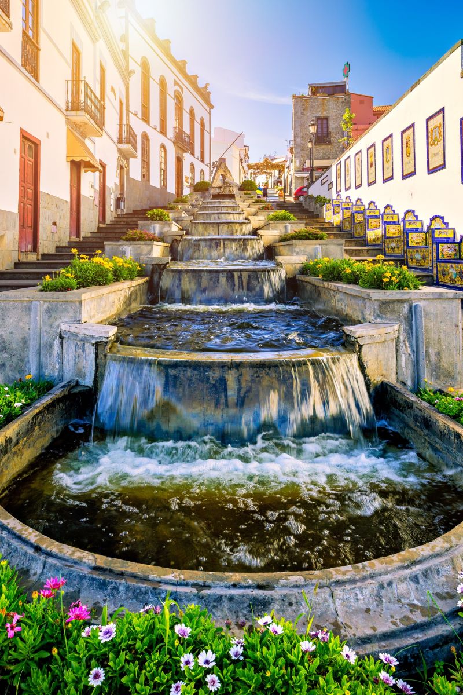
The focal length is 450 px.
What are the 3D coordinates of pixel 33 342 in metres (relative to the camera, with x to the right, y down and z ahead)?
(-2.42, -0.06, 5.55)

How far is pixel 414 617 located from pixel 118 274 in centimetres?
746

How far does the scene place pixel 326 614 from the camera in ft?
6.87

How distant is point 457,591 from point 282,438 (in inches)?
103

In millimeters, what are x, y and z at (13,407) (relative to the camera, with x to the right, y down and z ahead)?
(-2073, 568, 4312)

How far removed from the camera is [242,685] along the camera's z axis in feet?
5.39

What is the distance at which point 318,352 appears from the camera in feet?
17.2

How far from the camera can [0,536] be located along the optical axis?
2.54 m

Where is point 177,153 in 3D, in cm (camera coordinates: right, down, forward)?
(-371, -1327, 3114)

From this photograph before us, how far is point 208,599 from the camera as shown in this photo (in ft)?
6.99

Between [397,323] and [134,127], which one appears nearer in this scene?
[397,323]

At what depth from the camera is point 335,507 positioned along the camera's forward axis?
357cm

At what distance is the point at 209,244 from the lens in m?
12.4

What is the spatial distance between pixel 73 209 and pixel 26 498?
14.4 m

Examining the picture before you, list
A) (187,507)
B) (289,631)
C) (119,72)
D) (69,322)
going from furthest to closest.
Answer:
(119,72) → (69,322) → (187,507) → (289,631)

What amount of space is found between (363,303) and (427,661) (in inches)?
185

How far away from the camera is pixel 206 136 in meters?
38.6

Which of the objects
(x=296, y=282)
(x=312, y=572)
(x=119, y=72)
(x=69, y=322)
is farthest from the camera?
(x=119, y=72)

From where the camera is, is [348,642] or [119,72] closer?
[348,642]

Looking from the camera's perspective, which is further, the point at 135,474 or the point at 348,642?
the point at 135,474

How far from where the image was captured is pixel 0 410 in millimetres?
4199

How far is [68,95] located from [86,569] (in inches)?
653

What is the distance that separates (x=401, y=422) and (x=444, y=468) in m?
0.94
